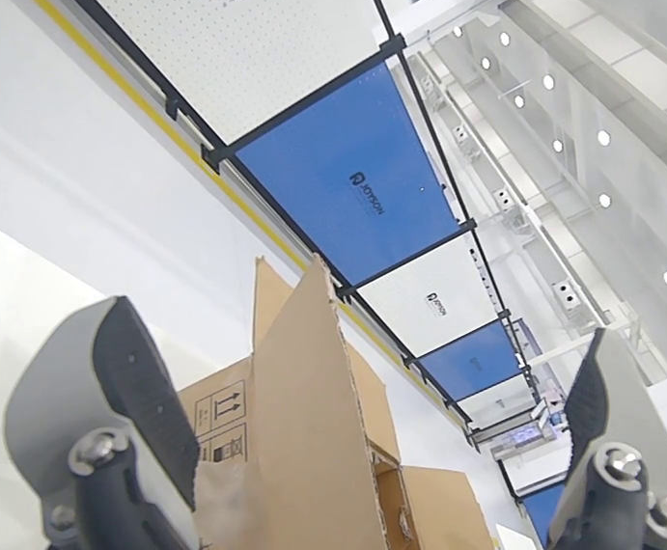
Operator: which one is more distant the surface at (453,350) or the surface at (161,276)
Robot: the surface at (453,350)
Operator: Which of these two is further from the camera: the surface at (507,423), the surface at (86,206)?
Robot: the surface at (507,423)
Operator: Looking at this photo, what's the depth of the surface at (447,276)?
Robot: 3.63 m
